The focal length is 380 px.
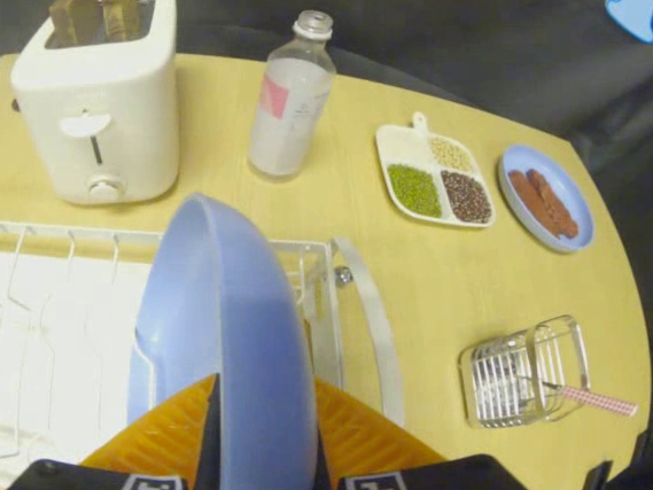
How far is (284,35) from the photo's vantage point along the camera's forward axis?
23.78 inches

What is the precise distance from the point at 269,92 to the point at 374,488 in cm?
32.8

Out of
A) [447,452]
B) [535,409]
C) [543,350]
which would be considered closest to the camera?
[535,409]

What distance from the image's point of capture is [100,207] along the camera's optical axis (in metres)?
0.32

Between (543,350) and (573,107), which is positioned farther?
(573,107)

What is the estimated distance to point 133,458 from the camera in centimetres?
7.3

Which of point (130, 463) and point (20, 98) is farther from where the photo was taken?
point (20, 98)

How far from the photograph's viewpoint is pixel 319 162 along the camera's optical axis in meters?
0.43

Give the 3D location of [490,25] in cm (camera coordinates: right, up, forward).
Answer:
(33.4, 46.3, 54.7)

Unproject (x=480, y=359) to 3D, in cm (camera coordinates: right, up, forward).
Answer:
(14.6, -12.1, 31.6)

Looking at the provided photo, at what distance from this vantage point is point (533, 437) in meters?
0.32

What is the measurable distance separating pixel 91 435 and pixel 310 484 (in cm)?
24.2

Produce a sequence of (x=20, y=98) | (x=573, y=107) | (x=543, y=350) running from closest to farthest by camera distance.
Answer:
(x=20, y=98) → (x=543, y=350) → (x=573, y=107)

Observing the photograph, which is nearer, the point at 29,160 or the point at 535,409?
the point at 535,409

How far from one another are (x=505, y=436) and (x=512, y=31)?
74.9cm

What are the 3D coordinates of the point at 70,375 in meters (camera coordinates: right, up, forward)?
(-0.195, -0.122, 0.228)

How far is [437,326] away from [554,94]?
26.53 inches

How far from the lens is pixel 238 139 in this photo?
1.363 feet

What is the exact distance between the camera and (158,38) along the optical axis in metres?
0.24

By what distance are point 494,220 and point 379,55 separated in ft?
1.46

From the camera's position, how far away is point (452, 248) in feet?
1.38

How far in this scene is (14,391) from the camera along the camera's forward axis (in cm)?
20.1

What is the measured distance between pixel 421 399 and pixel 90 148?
15.14 inches
